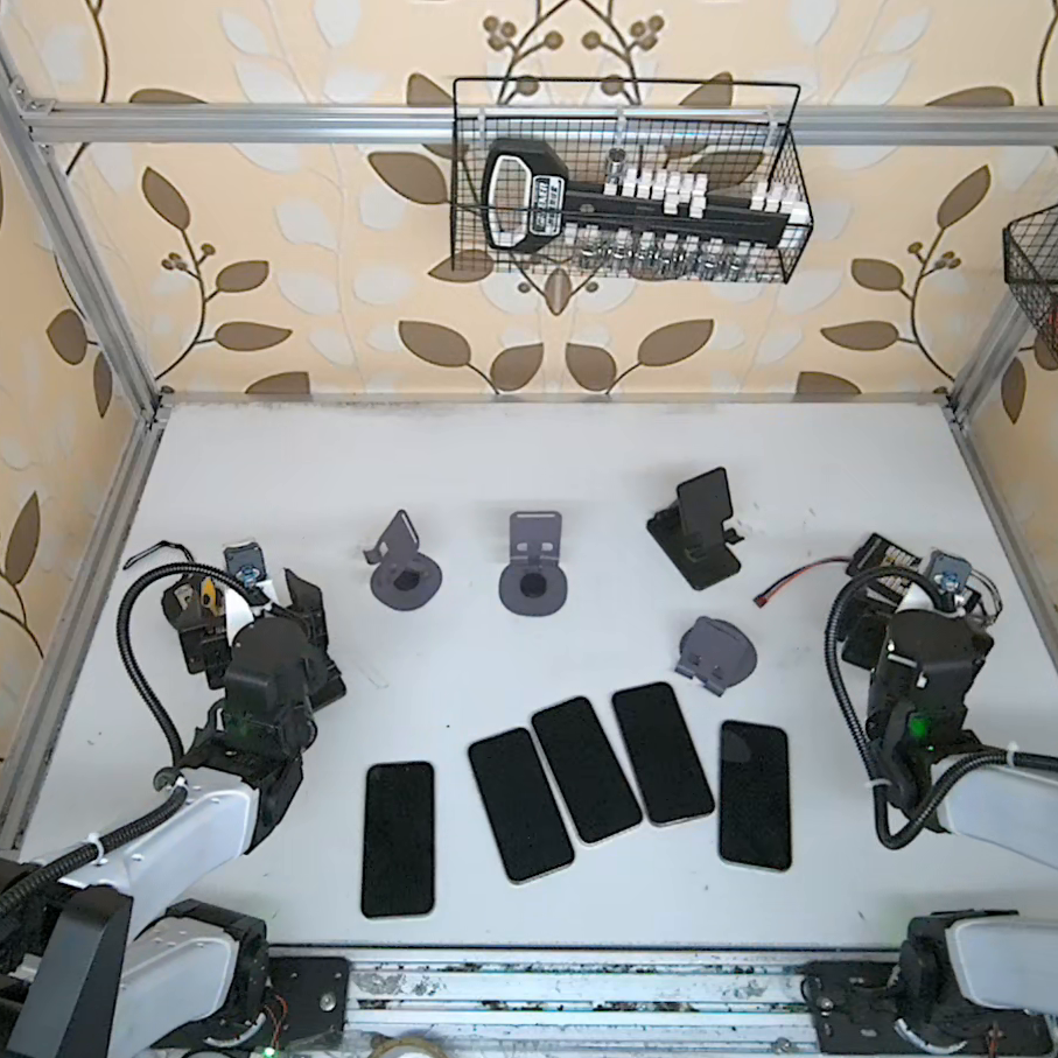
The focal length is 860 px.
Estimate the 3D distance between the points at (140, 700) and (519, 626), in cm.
42.9
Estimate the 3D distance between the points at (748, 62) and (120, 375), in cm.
90.0
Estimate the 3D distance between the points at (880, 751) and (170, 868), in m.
0.548
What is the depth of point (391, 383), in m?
1.245
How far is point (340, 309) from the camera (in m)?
1.150
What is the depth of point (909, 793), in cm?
67.6
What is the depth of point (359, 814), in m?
0.861
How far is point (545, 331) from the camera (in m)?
1.184
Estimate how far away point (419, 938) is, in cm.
79.3
